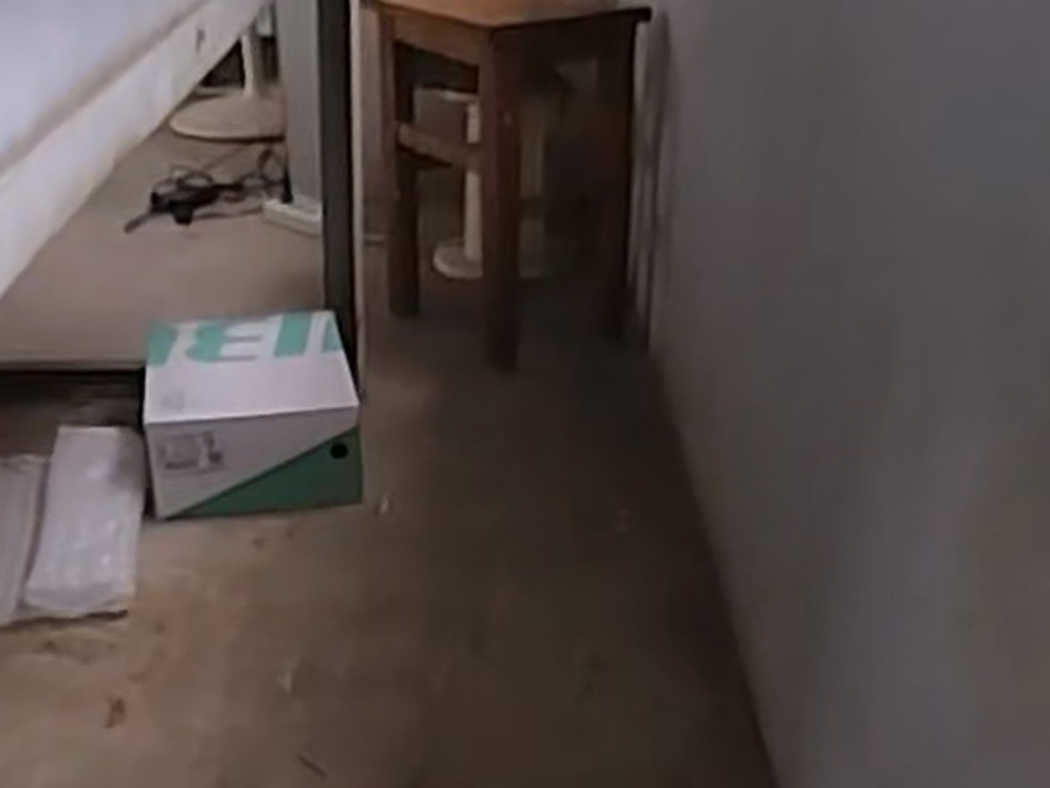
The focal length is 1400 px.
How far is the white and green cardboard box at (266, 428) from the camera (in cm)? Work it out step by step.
Edge pixels: (141, 416), (359, 416)
Real size ≈ 25.5 cm
Size in pixels = 359 − 141 = 218 px
Depth = focal length × real size / size in pixels = 1400 × 25.5 / 218 = 163.8 cm
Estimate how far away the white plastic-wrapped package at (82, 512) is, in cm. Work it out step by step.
Edge pixels: (99, 426), (75, 622)
Real size ≈ 20.9 cm
Size in pixels = √((99 − 75)² + (622 − 426)²) = 197 px
Depth = focal length × real size / size in pixels = 1400 × 20.9 / 197 = 148.5 cm
